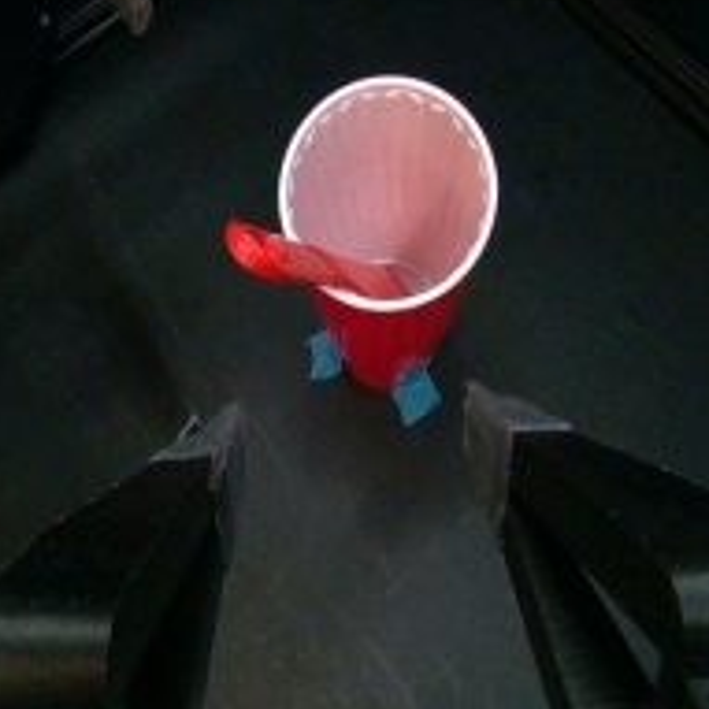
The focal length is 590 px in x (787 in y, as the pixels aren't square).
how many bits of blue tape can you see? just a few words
Two
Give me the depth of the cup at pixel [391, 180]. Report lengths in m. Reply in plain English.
I'd estimate 0.322 m.
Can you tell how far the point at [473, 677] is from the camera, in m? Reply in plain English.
It's roughly 0.289 m from the lens.
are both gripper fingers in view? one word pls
Yes
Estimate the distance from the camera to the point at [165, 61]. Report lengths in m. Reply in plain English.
0.464 m.
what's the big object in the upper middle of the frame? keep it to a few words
A red cup, white inside
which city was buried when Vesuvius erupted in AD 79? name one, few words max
Pompeii
